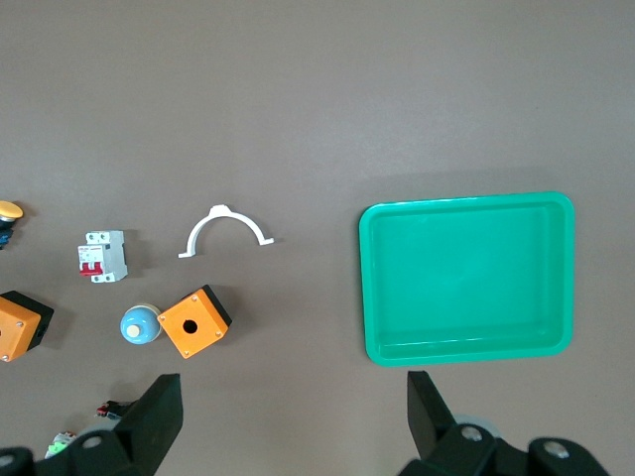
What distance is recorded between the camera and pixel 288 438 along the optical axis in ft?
2.185

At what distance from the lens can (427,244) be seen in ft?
2.032

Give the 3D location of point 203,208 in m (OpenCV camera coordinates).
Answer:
(-0.186, -0.049, 0.613)

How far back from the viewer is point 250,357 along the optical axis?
2.121 feet

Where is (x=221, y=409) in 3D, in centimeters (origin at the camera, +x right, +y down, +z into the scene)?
(-17.0, 29.3, 65.9)

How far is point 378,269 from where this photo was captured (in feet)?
2.050

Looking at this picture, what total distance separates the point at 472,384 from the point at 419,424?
0.595m

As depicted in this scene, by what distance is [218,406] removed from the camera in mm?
658

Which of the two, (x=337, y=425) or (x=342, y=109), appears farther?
(x=337, y=425)

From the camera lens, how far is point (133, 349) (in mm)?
645

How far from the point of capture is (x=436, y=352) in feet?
2.049

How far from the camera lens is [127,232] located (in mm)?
619

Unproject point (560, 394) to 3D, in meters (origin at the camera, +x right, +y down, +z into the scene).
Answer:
(0.412, 0.266, 0.652)

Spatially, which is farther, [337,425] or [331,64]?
[337,425]

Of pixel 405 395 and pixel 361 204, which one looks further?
pixel 405 395

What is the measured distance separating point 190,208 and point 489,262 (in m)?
0.492

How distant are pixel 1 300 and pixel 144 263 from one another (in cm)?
22.1

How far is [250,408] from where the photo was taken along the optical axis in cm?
65.9

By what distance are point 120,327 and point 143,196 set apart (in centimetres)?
22.5

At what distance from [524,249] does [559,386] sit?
0.818ft

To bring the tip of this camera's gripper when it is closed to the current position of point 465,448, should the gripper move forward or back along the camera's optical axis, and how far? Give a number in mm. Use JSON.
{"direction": "back", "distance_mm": 66}

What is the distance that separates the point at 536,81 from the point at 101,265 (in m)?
0.711

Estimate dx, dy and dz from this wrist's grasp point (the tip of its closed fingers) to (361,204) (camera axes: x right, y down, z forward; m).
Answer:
(0.077, -0.115, 0.449)

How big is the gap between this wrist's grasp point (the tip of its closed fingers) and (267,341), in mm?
498

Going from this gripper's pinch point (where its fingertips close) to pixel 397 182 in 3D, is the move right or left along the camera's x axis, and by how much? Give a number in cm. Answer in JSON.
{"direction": "right", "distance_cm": 13.3}
